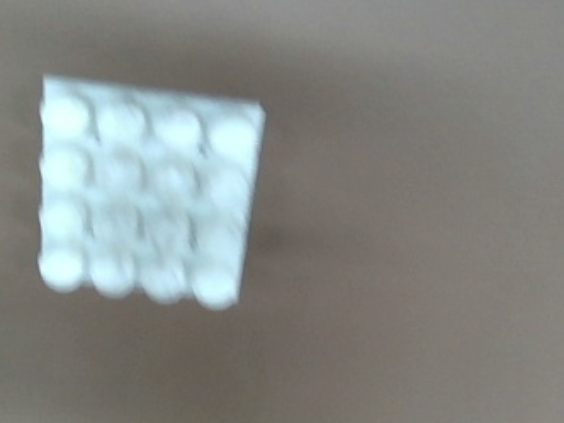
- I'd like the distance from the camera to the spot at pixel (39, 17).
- Close to 36.2 centimetres.
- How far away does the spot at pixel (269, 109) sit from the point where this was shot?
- About 38.8 centimetres from the camera.
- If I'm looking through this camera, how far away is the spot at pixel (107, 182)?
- Looks like 38.8 centimetres.
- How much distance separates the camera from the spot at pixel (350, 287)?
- Somewhere near 43.1 centimetres.
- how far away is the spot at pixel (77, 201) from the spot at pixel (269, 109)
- Roughly 12.7 centimetres in a straight line.
